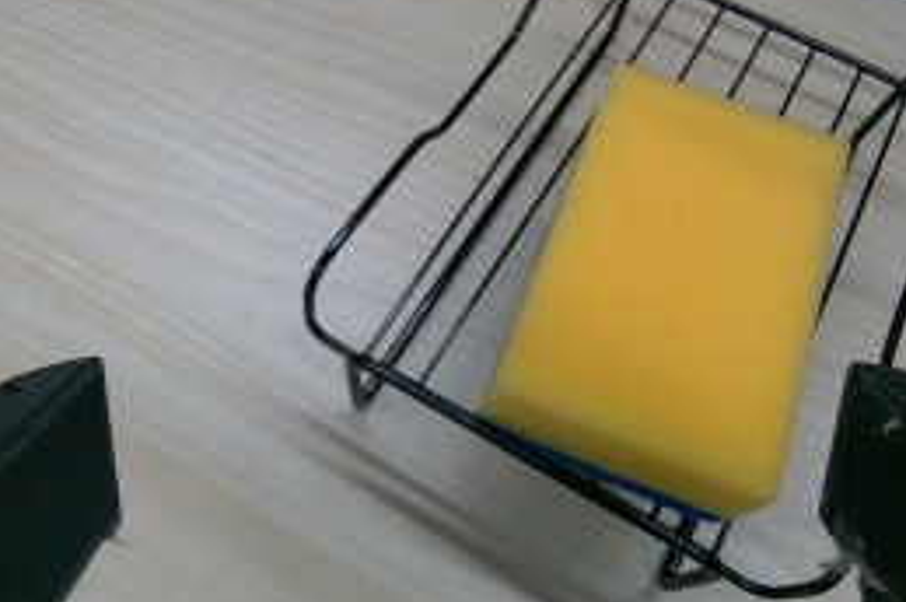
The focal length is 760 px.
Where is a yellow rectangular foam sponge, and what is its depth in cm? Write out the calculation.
Location: (659, 344)
Opposite edges: (550, 239), (808, 339)
Apparent size = sqrt((808 - 550)^2 + (339 - 239)^2) = 277 px
Actual size ≈ 6.8 cm
Distance = focal length * actual size / apparent size = 760 * 6.8 / 277 = 18.7 cm
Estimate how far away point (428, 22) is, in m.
0.318
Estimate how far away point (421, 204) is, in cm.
28.0
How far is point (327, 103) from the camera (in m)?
0.298
